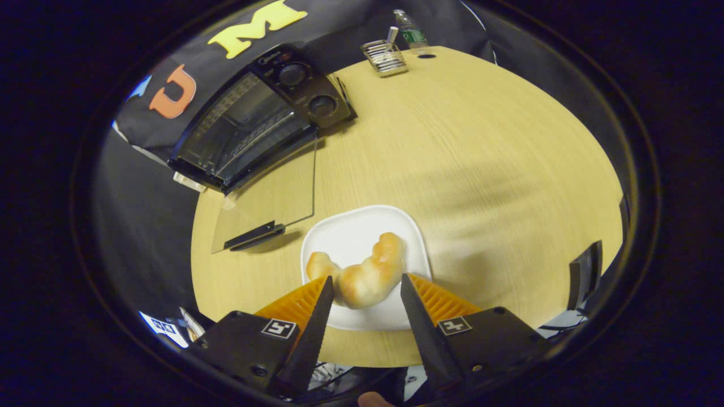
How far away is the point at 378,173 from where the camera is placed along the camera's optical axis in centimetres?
21.7

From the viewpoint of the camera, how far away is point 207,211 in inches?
17.77

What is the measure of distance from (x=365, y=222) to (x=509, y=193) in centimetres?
16.0

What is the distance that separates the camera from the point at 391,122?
24.3cm

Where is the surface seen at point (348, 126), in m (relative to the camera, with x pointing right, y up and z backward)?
(-0.024, 0.157, -0.280)

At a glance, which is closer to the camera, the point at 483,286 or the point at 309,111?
the point at 483,286

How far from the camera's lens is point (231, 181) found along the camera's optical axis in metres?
0.312

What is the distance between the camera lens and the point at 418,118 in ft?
0.737

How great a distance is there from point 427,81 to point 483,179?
0.848ft

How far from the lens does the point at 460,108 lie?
0.200 m

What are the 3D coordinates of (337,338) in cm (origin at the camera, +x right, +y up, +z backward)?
(-2.9, -17.0, -15.5)

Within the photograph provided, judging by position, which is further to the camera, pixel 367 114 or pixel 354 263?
pixel 367 114

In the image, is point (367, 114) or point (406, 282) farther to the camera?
point (367, 114)

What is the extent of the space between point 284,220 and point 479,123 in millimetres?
318

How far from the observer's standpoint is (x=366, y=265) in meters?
0.148

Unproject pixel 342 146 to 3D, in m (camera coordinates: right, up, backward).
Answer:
(-0.032, 0.107, -0.264)

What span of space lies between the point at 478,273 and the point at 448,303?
65 mm

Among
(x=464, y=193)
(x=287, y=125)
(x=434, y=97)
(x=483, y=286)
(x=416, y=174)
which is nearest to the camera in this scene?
(x=483, y=286)

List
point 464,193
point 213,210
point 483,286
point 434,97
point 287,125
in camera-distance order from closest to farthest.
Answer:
1. point 483,286
2. point 464,193
3. point 434,97
4. point 287,125
5. point 213,210

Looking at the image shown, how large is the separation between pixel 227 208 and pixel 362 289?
16.19 inches

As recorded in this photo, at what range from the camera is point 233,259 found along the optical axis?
27.9cm

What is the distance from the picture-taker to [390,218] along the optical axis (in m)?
0.183

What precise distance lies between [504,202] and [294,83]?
296mm
